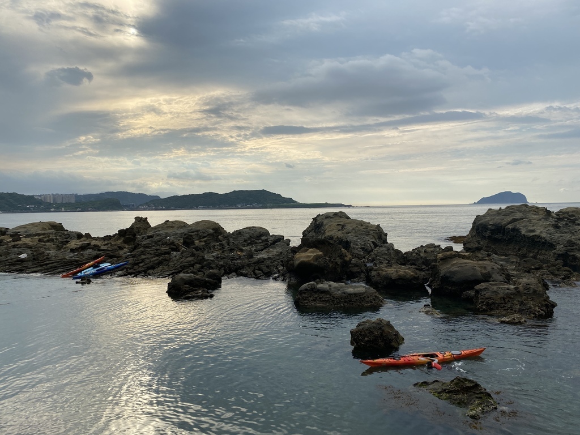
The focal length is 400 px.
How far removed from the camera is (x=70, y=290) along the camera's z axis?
47594mm

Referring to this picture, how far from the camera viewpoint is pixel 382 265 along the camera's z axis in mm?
48000

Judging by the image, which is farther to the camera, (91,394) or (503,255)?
(503,255)

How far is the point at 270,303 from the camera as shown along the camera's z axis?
39.2 m

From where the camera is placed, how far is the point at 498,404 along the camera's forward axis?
18.4 meters

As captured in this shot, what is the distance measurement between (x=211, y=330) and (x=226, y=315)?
422 centimetres

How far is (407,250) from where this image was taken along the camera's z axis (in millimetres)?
78625

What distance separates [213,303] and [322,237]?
35.8 metres

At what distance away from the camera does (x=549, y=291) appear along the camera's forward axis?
133 ft

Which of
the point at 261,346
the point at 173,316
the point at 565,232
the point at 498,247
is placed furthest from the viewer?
the point at 498,247

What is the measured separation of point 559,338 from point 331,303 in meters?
18.1

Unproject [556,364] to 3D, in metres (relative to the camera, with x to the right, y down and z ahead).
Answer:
(15.28, 8.43, 22.67)

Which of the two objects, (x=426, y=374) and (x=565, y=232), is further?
(x=565, y=232)

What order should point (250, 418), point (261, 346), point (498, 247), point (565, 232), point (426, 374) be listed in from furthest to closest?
point (498, 247) → point (565, 232) → point (261, 346) → point (426, 374) → point (250, 418)

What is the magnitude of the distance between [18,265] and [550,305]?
72.1 metres

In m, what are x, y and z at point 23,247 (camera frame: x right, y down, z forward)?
(-48.29, 5.39, 71.62)

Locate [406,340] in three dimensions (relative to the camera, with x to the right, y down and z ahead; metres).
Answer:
(8.12, 8.59, 27.58)

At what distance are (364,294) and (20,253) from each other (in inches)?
2437

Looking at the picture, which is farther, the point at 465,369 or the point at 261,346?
the point at 261,346

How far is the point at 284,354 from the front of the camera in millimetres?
25406

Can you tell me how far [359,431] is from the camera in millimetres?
16719

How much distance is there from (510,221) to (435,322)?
42944mm

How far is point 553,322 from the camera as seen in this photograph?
3069cm
